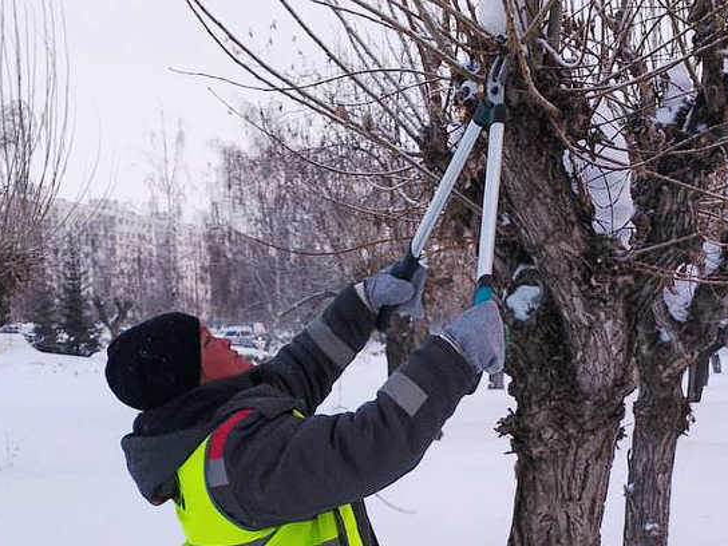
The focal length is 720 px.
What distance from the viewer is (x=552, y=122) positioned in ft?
6.49

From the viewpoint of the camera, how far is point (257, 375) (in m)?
1.77

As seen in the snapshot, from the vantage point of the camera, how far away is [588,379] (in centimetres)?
226

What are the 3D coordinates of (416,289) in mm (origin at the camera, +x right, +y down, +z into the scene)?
(139, 44, 1873)

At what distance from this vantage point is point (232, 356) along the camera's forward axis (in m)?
1.57

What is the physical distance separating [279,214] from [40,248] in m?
6.50

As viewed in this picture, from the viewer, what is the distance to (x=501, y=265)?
7.67ft

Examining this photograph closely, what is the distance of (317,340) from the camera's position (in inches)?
75.6

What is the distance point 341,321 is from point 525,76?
78 centimetres

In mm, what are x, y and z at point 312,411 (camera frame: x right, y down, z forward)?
(-140, 377, 1950)

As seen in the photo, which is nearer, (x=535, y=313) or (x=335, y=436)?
(x=335, y=436)

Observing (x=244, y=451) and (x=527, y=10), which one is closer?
(x=244, y=451)

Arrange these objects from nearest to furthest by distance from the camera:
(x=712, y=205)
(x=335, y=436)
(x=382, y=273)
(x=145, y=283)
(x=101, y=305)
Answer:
1. (x=335, y=436)
2. (x=382, y=273)
3. (x=712, y=205)
4. (x=101, y=305)
5. (x=145, y=283)

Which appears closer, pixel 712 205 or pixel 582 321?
pixel 582 321

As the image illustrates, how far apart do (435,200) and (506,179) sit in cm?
43

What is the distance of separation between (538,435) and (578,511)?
27cm

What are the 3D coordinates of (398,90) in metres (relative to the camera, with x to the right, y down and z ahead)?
(0.11, -0.60, 2.35)

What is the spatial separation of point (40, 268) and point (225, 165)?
1051 cm

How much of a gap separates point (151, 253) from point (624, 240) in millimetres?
35875

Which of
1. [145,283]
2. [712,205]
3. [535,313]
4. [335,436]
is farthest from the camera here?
[145,283]

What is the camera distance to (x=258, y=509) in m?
1.31

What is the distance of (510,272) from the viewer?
7.58 feet

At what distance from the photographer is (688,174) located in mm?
2258
